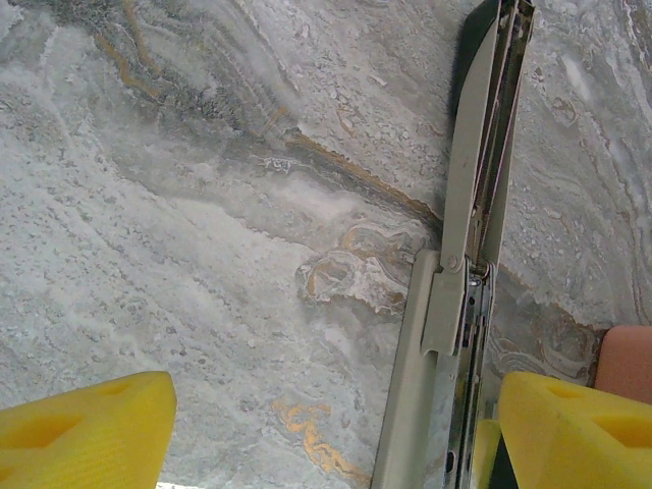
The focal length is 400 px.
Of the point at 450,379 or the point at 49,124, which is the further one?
the point at 450,379

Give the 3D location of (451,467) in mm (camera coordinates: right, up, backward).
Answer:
(53, -98, -175)

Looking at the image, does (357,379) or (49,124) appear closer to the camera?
(49,124)

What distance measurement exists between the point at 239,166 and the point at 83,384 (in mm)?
102

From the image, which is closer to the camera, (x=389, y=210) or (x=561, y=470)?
(x=561, y=470)

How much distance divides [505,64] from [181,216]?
16.6 centimetres

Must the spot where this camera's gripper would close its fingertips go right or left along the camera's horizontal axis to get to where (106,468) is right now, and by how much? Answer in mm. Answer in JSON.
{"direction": "left", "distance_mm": 40}

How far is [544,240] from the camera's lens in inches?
9.38

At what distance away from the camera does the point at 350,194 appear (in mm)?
189

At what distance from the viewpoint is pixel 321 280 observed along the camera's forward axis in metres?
0.183

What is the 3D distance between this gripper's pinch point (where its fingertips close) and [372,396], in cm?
10.7

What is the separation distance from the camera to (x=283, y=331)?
175 millimetres

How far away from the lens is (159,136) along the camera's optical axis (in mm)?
157

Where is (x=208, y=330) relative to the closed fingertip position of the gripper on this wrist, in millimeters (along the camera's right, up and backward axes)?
(-51, 0, -70)

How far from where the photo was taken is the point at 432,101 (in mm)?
208

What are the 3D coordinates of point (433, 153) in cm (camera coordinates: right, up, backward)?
(5.3, 4.8, -20.8)

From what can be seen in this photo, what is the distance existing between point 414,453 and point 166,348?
0.120 meters

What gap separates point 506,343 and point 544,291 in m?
0.041

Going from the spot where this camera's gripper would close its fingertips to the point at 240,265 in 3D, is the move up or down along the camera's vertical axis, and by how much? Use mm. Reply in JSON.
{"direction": "up", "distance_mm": 26}

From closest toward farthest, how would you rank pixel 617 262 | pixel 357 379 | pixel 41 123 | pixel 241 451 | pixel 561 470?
pixel 561 470
pixel 41 123
pixel 241 451
pixel 357 379
pixel 617 262

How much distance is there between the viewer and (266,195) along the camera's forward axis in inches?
6.82

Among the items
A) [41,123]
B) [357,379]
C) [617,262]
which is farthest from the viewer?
[617,262]

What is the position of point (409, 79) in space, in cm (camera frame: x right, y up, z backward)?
(4.0, 8.4, -20.3)

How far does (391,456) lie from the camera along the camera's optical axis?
0.188 m

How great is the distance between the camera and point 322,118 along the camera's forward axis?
0.604ft

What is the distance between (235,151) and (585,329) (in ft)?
0.778

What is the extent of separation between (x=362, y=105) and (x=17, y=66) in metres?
0.136
